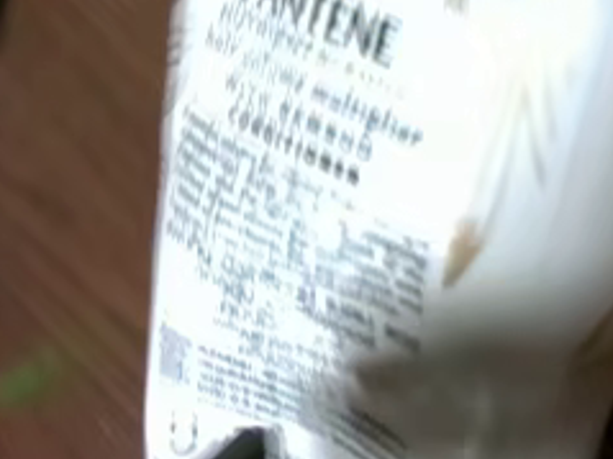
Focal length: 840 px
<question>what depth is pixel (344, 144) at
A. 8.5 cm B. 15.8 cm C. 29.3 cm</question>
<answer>A.</answer>
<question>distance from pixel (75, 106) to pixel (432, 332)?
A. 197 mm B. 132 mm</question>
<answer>B.</answer>
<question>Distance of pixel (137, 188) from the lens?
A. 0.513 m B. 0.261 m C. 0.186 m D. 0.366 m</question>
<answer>C.</answer>
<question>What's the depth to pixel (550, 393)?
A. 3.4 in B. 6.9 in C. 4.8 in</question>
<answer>A.</answer>
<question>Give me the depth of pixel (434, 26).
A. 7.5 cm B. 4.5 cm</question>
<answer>A.</answer>
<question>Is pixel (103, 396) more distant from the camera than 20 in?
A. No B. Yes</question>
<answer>A.</answer>
